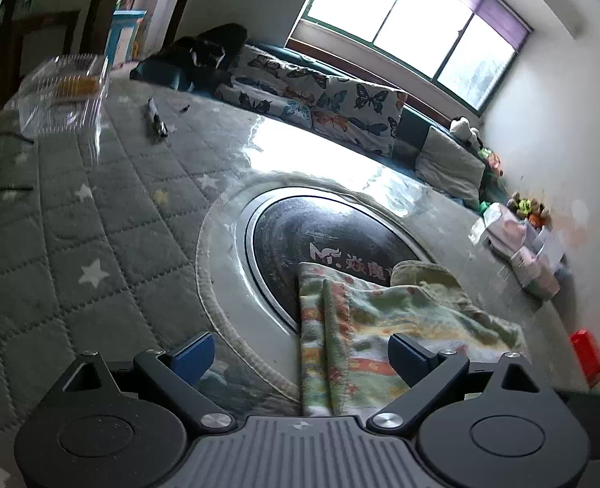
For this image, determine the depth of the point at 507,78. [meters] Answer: 2.195 m.
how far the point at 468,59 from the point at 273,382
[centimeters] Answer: 335.8 cm.
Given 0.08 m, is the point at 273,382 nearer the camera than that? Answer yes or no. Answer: No.
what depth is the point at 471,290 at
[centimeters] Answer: 37.0 cm.
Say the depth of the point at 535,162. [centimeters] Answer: 181.4 cm.
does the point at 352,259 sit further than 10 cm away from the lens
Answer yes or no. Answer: Yes.
